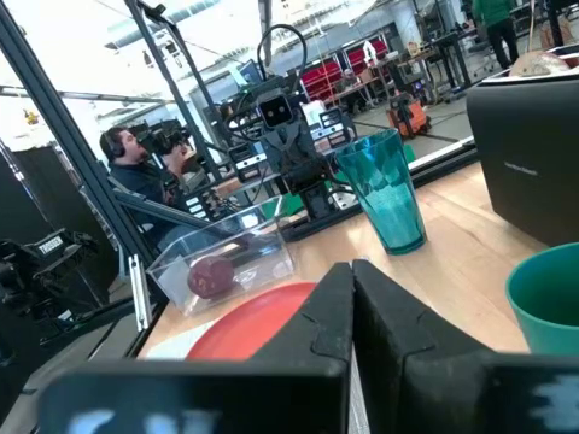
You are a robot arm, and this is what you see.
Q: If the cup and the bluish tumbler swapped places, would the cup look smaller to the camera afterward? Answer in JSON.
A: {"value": "yes"}
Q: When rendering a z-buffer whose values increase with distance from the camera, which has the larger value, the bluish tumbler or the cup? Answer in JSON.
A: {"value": "the bluish tumbler"}
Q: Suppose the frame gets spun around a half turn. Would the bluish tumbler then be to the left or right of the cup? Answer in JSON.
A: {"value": "right"}
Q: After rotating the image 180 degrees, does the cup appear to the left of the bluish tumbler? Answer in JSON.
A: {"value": "yes"}
